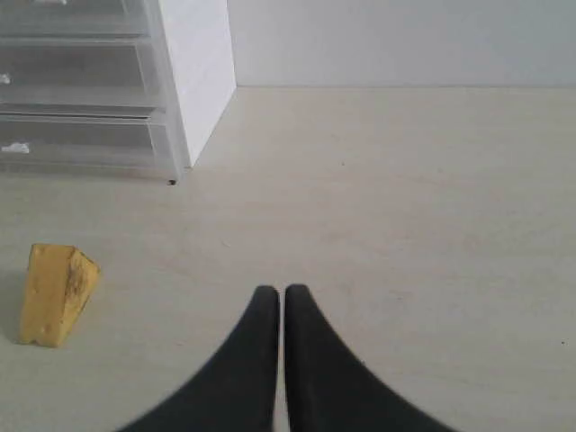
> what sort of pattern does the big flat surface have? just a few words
faint, pale wood grain
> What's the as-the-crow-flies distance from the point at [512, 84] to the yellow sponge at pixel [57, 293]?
62.0 cm
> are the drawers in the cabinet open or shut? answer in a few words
they look shut
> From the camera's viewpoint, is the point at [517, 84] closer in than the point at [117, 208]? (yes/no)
No
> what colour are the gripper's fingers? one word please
black
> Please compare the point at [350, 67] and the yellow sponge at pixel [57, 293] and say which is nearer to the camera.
The yellow sponge at pixel [57, 293]
